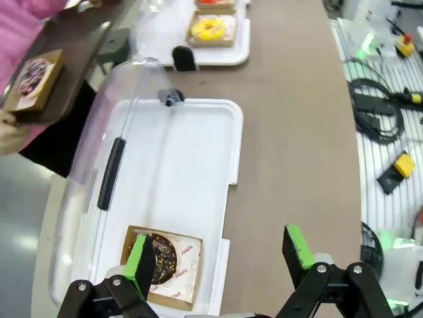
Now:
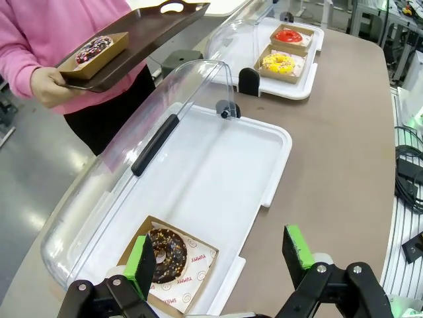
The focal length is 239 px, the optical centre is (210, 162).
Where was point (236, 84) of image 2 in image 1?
[172, 64]
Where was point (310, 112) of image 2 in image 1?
[254, 74]
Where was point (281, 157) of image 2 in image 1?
[235, 131]
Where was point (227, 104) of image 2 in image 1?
[168, 92]
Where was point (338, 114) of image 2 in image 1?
[283, 68]
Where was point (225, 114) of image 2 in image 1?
[169, 102]
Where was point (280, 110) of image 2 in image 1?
[223, 80]
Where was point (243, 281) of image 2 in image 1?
[233, 259]
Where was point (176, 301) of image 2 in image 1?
[181, 294]
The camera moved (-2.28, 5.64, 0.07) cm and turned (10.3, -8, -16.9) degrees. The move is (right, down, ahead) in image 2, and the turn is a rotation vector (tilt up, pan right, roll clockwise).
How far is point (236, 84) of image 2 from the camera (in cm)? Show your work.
Match in image 1: (172, 64)
Lens distortion: too large to triangulate
Depth by eye ≈ 59.6 cm
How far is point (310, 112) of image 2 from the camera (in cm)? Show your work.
Match in image 1: (254, 74)
Lens distortion: too large to triangulate
Depth by eye ≈ 54.2 cm
